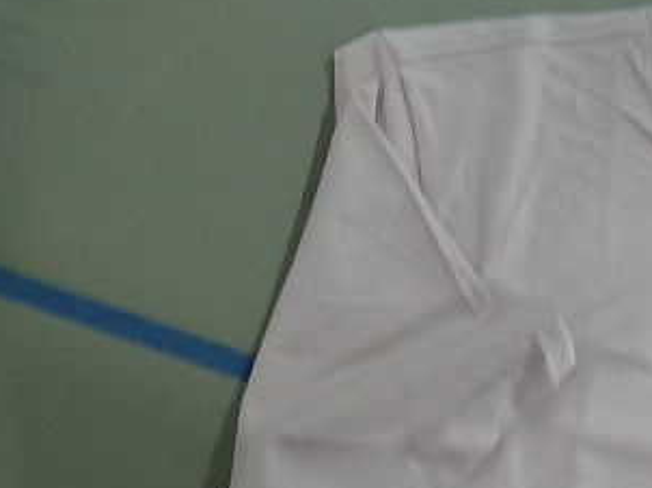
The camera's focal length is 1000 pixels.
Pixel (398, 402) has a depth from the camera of 37 centimetres.
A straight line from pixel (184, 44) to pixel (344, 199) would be 9 centimetres long.
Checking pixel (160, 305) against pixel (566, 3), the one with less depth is pixel (160, 305).
